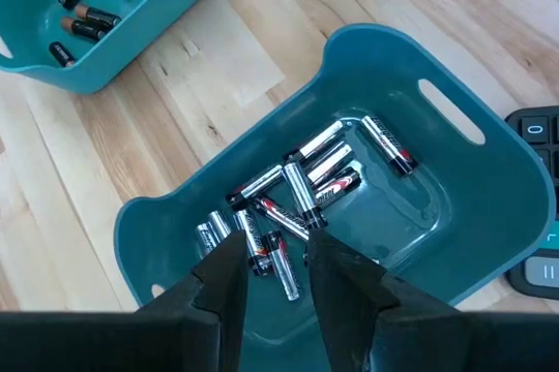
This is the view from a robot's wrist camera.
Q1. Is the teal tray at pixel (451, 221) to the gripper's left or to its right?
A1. right

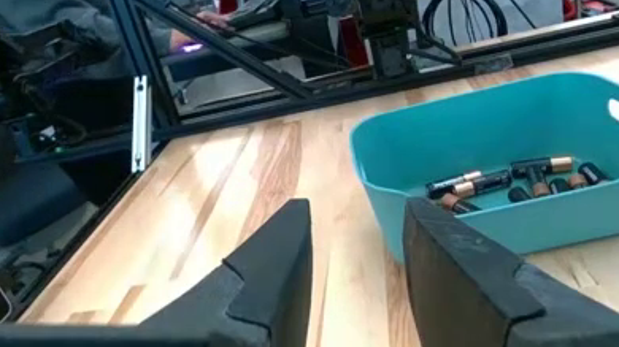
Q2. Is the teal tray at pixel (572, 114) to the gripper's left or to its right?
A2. right

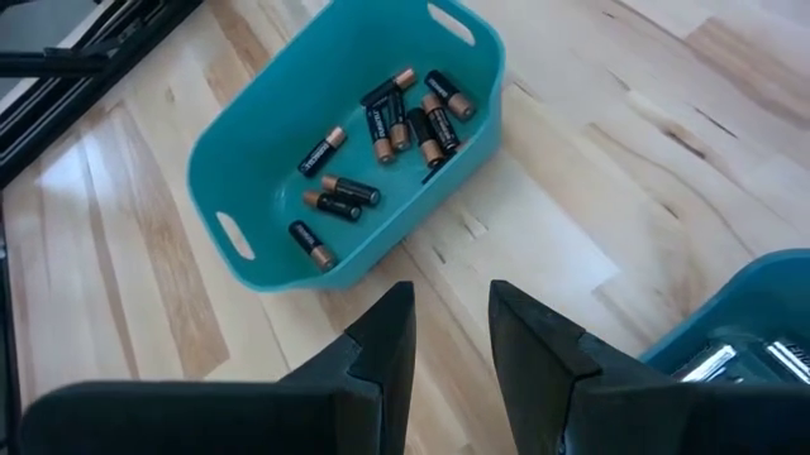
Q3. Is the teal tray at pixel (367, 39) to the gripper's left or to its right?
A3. left

